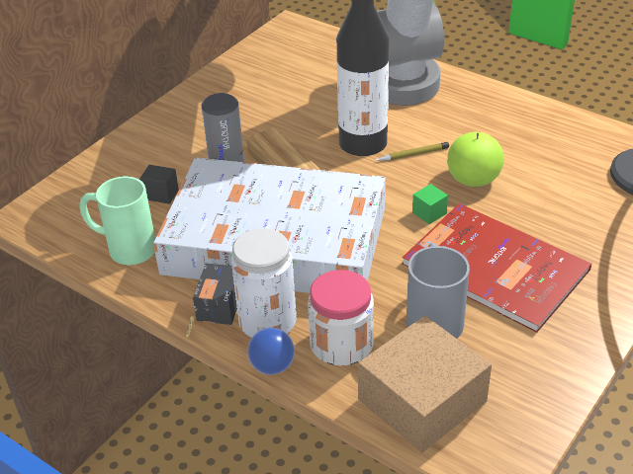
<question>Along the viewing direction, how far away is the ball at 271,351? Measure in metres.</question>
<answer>1.16 m</answer>
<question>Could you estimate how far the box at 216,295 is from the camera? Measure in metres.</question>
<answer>1.24 m</answer>
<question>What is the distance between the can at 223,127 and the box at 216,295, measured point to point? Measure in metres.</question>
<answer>0.28 m</answer>
